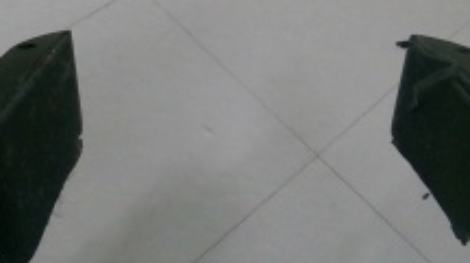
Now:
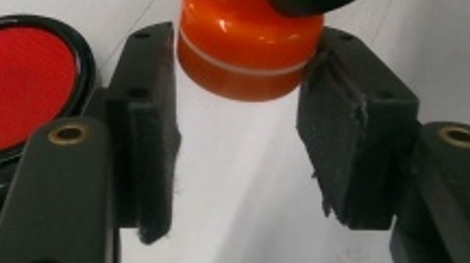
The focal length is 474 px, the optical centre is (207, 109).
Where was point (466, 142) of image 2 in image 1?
on the gripper
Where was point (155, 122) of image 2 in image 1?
on the gripper
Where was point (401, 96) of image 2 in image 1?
on the gripper
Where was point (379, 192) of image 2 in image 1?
on the gripper
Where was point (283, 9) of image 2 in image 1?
moved
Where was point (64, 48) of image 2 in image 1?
out of view
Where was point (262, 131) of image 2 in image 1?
out of view
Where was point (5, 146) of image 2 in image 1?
out of view
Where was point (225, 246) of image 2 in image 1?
out of view
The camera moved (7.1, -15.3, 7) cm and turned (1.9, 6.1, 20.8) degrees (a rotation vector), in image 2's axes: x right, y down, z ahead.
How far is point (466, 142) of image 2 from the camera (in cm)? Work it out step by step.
Same point in image 1: it moves with the camera, so can't triangulate
Depth by eye ≈ 6.7 cm
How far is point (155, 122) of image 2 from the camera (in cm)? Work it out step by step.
Same point in image 1: it moves with the camera, so can't triangulate
Depth by eye ≈ 6.5 cm
